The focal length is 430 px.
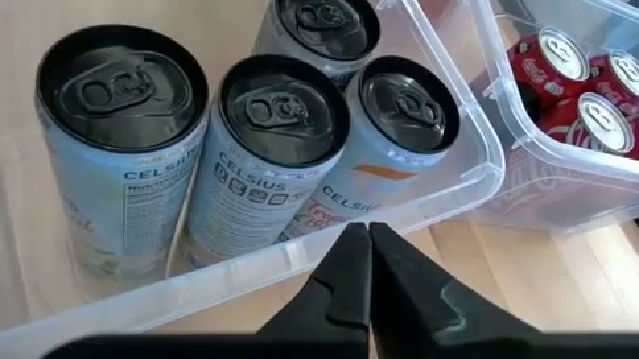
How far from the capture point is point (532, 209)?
352 mm

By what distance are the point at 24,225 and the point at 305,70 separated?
0.648 feet

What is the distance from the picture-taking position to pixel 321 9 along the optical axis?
20.9 centimetres

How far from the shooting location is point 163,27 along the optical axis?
357 millimetres

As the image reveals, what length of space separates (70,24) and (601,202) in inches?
17.29

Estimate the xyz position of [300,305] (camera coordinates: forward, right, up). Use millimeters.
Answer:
(66, -3, -19)

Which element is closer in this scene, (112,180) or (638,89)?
(112,180)

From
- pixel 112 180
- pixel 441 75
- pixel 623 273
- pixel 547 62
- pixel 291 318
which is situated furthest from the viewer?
pixel 623 273

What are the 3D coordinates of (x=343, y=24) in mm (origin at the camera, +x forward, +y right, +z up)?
(209, 12, 76)

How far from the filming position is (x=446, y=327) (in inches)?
2.38

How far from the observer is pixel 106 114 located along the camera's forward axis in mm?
148

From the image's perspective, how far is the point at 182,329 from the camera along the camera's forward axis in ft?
0.877

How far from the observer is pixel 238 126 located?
0.166 meters

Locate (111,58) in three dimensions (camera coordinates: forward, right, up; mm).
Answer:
(156, -75, 44)

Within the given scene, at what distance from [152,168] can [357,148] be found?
87mm

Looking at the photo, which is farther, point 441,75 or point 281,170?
point 441,75

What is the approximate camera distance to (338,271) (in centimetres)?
7.7

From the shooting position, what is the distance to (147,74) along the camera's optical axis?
15.8cm

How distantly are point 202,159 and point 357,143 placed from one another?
67mm

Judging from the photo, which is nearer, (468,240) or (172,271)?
(172,271)

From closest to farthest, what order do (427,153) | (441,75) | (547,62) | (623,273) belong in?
(427,153)
(441,75)
(547,62)
(623,273)

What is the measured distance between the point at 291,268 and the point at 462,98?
13.3 centimetres
